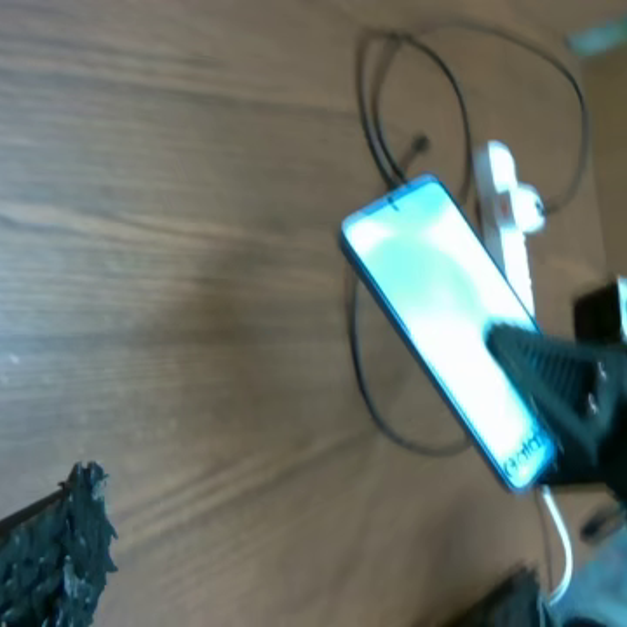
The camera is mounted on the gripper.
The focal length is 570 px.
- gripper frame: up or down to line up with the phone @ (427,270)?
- down
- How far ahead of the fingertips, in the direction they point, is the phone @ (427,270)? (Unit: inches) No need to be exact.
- 8 inches
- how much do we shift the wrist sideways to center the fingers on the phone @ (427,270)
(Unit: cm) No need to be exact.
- 2 centimeters to the right
